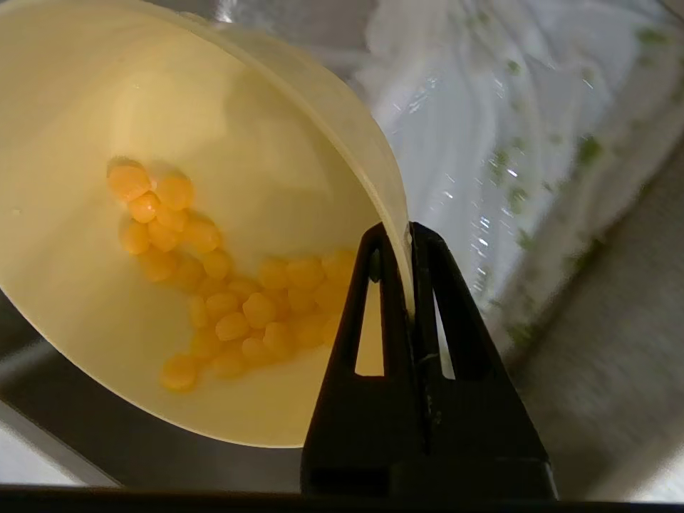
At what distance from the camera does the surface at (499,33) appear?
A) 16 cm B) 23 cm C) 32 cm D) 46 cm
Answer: C) 32 cm
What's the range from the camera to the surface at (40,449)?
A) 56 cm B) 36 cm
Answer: B) 36 cm
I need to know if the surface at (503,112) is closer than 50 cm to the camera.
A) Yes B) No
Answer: A) Yes
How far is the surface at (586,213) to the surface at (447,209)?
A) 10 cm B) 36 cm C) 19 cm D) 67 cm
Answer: A) 10 cm
